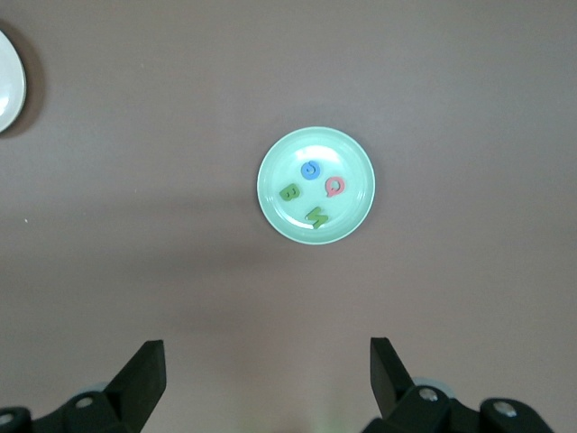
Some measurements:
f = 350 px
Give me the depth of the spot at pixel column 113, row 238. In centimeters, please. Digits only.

63.5

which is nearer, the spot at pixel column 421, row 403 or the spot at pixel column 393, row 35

spot at pixel column 421, row 403

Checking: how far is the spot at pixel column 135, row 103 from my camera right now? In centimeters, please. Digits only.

59.2

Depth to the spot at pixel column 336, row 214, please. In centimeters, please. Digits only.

61.4

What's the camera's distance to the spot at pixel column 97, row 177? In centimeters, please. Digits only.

61.5

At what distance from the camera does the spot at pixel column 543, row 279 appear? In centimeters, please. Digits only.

63.0

